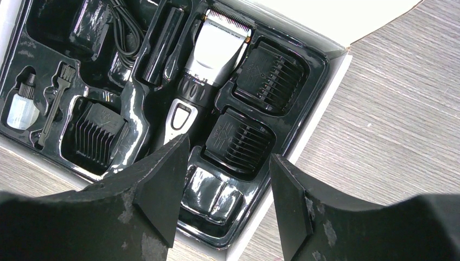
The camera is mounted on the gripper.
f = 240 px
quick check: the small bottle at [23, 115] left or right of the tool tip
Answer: Left
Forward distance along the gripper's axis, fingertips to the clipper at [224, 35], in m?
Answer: 0.108 meters
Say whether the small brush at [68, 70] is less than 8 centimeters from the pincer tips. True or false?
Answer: False
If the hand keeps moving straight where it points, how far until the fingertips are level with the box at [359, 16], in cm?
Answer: 7.1 centimeters
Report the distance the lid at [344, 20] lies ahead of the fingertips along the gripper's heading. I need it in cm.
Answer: 8.0 centimeters
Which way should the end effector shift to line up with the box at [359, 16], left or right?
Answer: Right
